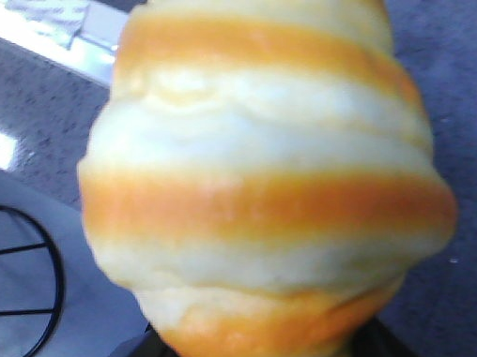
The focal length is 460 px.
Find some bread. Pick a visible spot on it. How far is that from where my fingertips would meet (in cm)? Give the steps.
Where the fingertips would meet: at (269, 340), depth ~ 11.7 cm
Bread: at (265, 194), depth ~ 7.1 cm
Ahead = object depth - fingertip depth = 7.1 - 11.7 = -4.6 cm
Right of the fingertips ~ -0.2 cm
Down from the fingertips ~ -3.5 cm
Distance = sqrt(ahead**2 + right**2 + down**2) = sqrt((-4.6)**2 + (-0.2)**2 + (-3.5)**2) = 5.8 cm
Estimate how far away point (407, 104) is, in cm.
8.5
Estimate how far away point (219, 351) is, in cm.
7.7
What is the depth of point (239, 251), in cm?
7.1
